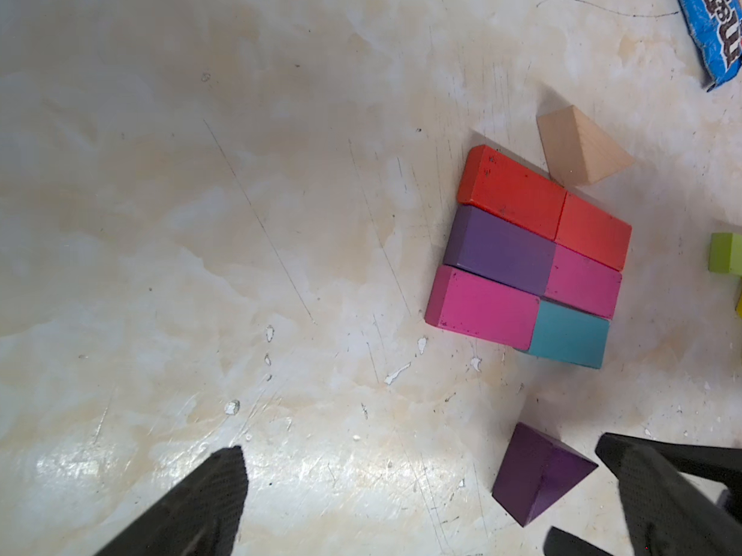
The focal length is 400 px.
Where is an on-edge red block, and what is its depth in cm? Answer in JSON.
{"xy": [501, 187], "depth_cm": 20.8}
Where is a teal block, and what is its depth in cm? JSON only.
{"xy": [569, 337], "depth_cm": 23.5}
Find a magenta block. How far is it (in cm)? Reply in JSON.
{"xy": [477, 307], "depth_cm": 20.4}
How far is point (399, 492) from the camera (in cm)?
20.4
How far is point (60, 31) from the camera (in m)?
0.138
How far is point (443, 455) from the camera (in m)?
0.216
